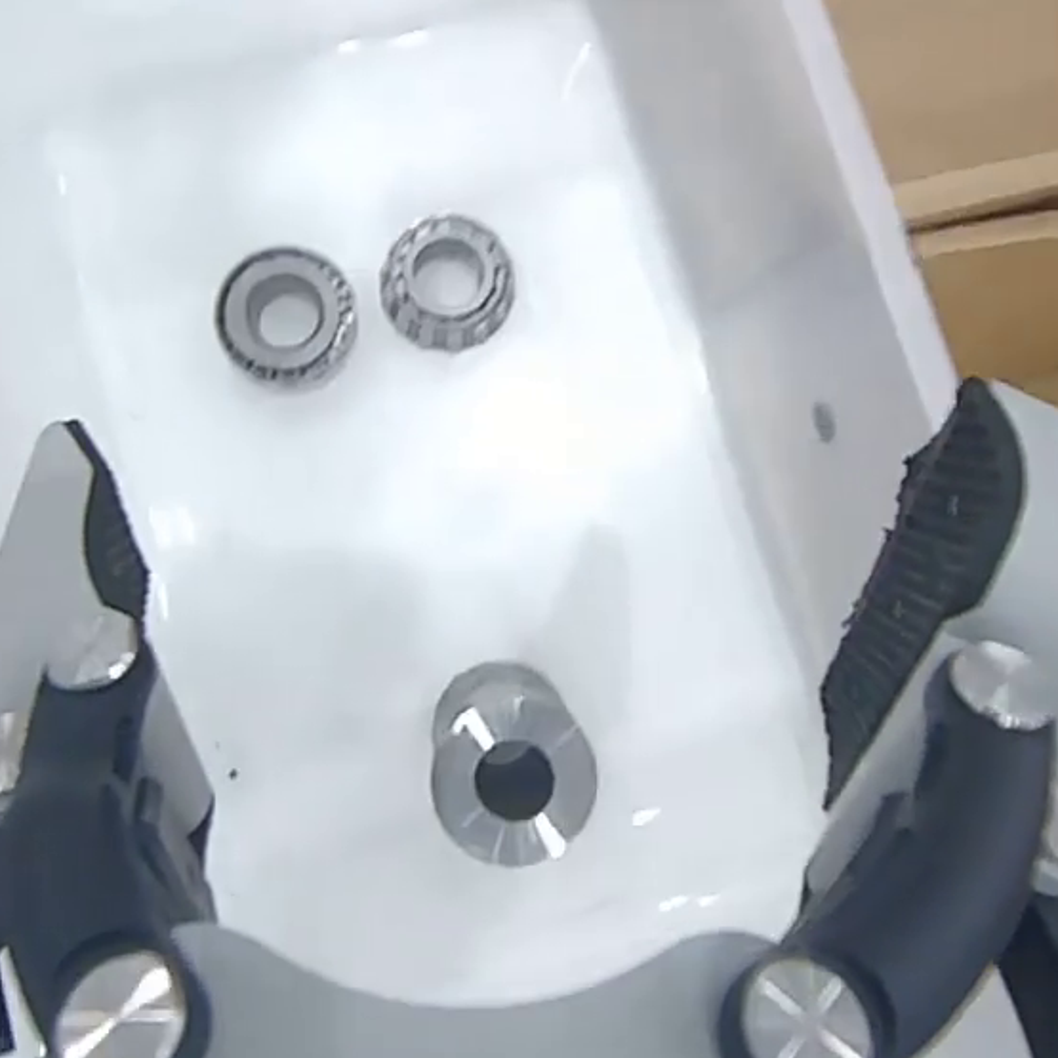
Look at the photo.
### Edge to edge, how wide is the cylindrical bearing seen at (447,281)?
A: 1.0 cm B: 3.7 cm C: 7.1 cm D: 1.9 cm
B

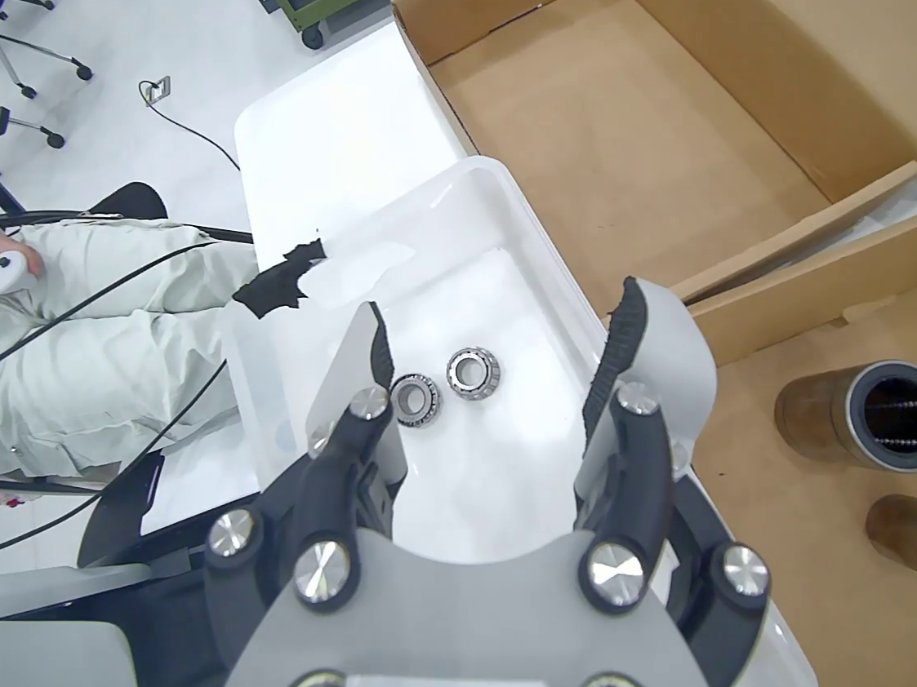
### Edge to edge, how wide is the smaller metal bushing seen at (472,373)?
A: 6.6 cm B: 3.7 cm
B

